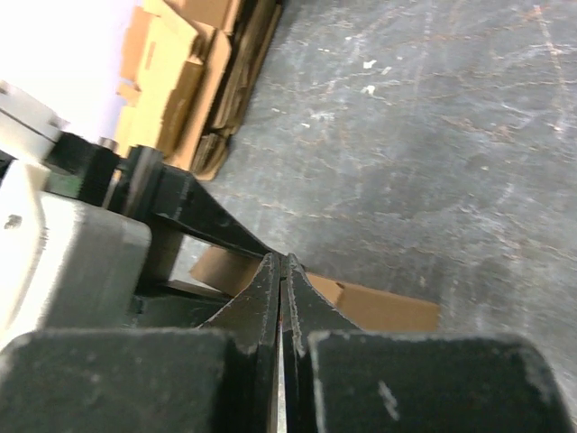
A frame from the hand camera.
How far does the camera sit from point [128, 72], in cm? Estimated at 70.8 cm.
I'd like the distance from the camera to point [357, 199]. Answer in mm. Around 289 mm.
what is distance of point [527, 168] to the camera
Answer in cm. Maybe 20.4 cm.
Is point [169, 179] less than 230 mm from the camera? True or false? true
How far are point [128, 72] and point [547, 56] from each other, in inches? My estimate is 26.9 in.
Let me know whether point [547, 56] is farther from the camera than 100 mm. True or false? true
